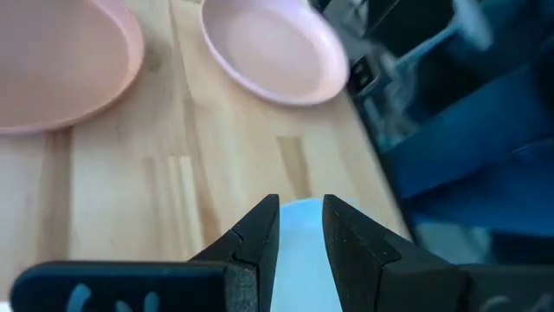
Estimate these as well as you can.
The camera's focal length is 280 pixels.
- Can you tell how far the surface at <196, 16> is from the camera? Answer in centimeters. Roughly is fine. Don't use digits.
- Thirty-four centimetres.
- Distance of the surface at <186, 178> relative to the pale green plate at <302, 259>? Answer in centimeters. Roughly is fine. Don't use digits.
- Thirteen centimetres.
- Is the separation between the surface at <304, 181> and the camera under 50 centimetres?
- Yes.
- For this image, determine the depth of the pale green plate at <302, 259>. Answer in centimeters. Roughly is fine. Don't use digits.
- Twenty-six centimetres.
- Report the depth value at the surface at <369, 174>. Answer in centimeters. Roughly is fine. Don't use digits.
- Thirty-five centimetres.
- The surface at <186, 178> is how far from the camera? Answer in centimeters. Roughly is fine. Don't use digits.
- Twenty-five centimetres.
- Tell me how far into the scene the surface at <30, 57> sits, measured from the camera. Answer in centimeters. Roughly is fine. Don't use digits.
- Twenty-three centimetres.
